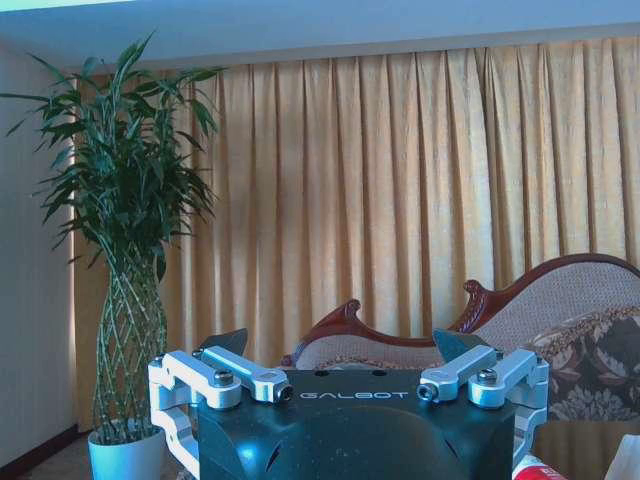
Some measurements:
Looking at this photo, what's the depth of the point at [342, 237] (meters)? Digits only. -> 2.422
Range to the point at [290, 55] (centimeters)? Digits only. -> 238.7
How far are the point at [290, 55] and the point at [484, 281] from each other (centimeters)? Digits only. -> 177.6
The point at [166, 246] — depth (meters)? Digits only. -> 2.446
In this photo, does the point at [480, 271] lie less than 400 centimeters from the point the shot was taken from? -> Yes
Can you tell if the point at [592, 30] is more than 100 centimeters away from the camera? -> Yes
